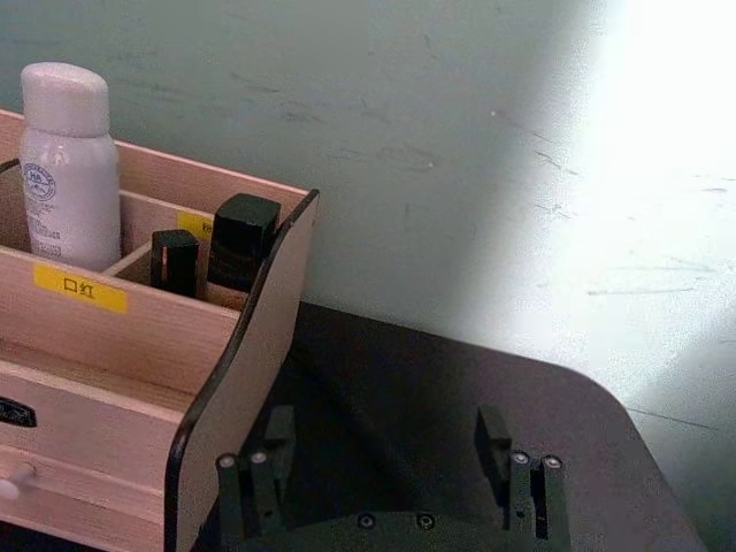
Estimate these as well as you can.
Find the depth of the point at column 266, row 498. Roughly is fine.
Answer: around 12 centimetres
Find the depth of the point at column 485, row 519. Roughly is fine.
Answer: around 28 centimetres
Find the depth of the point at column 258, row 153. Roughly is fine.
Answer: around 39 centimetres
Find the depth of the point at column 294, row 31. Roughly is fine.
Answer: around 35 centimetres
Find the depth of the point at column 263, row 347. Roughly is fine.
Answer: around 26 centimetres
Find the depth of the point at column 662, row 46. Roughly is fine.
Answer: around 33 centimetres
